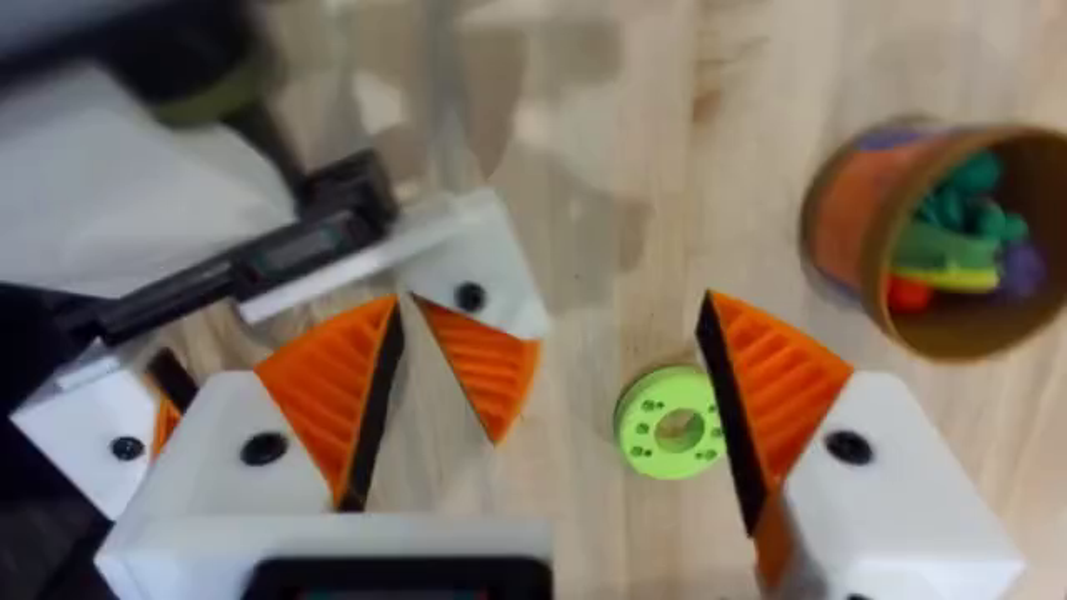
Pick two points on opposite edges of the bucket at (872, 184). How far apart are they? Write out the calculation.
True span: about 13.9 cm
Edges: (934, 122), (934, 357)
Span in pixels = 357 - 122 = 235 px
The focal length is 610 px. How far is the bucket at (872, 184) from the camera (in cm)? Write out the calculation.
Depth = focal length * true span / span in pixels = 610 * 13.9 / 235 = 36.1 cm
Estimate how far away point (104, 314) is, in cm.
18.1
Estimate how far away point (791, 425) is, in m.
0.156
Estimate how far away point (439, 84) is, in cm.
35.2
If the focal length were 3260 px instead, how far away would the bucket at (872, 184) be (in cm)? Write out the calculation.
Depth = focal length * true span / span in pixels = 3260 * 13.9 / 235 = 192.8 cm
